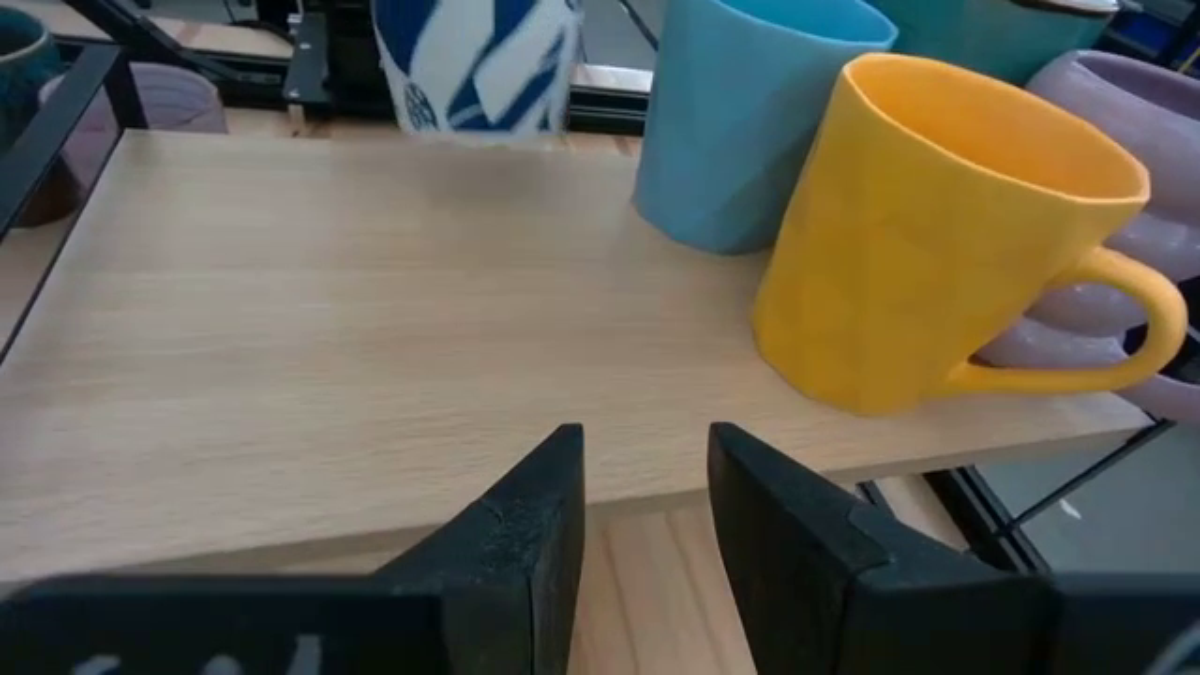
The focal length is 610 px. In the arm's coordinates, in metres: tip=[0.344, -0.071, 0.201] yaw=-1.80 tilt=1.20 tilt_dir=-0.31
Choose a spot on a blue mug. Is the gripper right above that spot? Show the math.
Blue mug: pixel (739, 113)
Where the gripper would land: (582, 612)
Gap right in the image ≈ 0.043 m
Gap up in the image ≈ 0.158 m
Image right, in the arm's axes = (cos(yaw), sin(yaw)) = (cos(-1.80), sin(-1.80)) = (-0.227, -0.974)
Image up, in the arm's axes = (-sin(yaw), cos(yaw)) = (0.974, -0.227)
Move = gap right × image right + gap up × image up = 0.043 × (-0.227, -0.974) + 0.158 × (0.974, -0.227) = (0.144, -0.078) m
Target = tip + move = (0.344, -0.071) + (0.144, -0.078) = (0.488, -0.149) m
Distance to move = √(0.144² + (-0.078)²) = 0.164 m
Lined up (within 0.02 m)? 0.164 ≥ 0.02, so no
